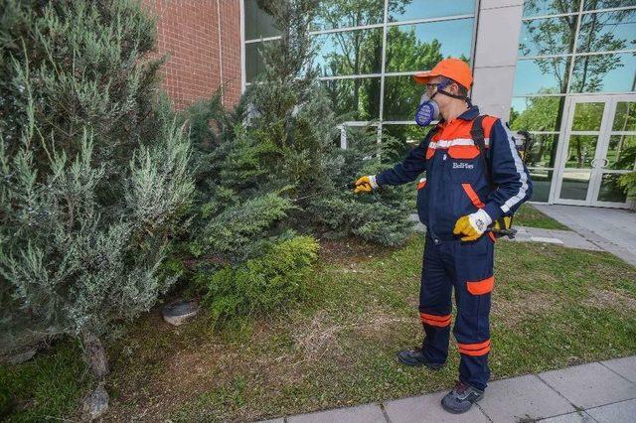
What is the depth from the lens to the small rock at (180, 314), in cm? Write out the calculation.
Edge pixels: (163, 319), (198, 304)
Physical size across the line of sight ≈ 34.2 cm
Size in the image = √((198 − 163)² + (319 − 304)²) = 38 px
Focal length ≈ 340 px
Distance = focal length × physical size / size in the image = 340 × 34.2 / 38 = 306.0 cm
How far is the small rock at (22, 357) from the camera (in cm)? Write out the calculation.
Edge pixels: (8, 361), (36, 352)
Physical size across the line of sight ≈ 22.7 cm
Size in the image = √((36 − 8)² + (361 − 352)²) = 29 px
Distance = focal length × physical size / size in the image = 340 × 22.7 / 29 = 266.1 cm
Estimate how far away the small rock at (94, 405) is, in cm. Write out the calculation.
Edge pixels: (107, 391), (82, 420)
Physical size across the line of sight ≈ 24.4 cm
Size in the image = √((107 − 82)² + (420 − 391)²) = 38 px
Distance = focal length × physical size / size in the image = 340 × 24.4 / 38 = 218.3 cm
